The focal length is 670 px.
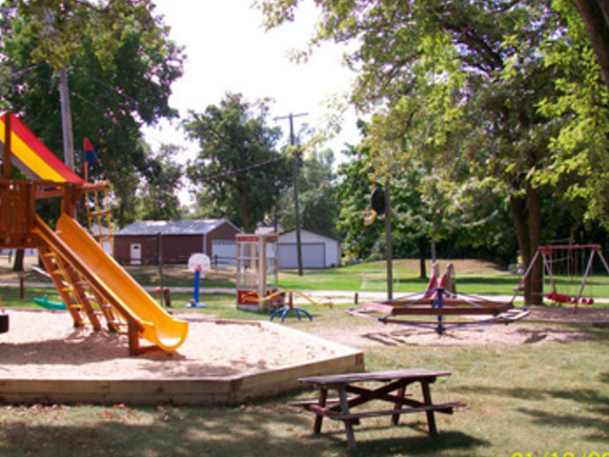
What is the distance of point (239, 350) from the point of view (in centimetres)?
990

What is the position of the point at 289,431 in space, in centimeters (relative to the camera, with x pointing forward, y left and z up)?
(622, 14, -185)

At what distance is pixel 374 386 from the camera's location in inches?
321

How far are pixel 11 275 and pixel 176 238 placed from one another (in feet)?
58.0

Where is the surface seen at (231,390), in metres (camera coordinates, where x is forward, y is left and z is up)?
(7.12, 0.77, -1.71)

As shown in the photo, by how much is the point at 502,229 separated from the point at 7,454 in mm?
43362

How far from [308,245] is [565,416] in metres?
54.9

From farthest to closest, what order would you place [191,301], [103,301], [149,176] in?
[149,176] > [191,301] > [103,301]

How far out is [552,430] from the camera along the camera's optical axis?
632 cm

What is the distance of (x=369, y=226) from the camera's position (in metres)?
38.5

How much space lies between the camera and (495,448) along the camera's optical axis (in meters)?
5.74

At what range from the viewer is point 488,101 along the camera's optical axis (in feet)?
51.5

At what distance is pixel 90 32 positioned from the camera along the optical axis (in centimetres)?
1055

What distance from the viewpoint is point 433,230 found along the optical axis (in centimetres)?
3190

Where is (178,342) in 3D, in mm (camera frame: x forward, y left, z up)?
(9371, 1767, -1597)

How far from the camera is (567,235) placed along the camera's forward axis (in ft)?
152

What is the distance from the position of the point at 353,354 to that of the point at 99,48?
6.48 m

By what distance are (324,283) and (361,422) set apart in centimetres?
2593

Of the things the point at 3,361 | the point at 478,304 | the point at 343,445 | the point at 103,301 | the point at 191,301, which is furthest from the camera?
the point at 191,301

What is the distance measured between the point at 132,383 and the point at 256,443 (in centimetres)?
190

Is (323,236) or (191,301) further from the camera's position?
(323,236)

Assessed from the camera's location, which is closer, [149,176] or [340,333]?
[340,333]

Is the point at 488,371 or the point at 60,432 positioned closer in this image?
the point at 60,432
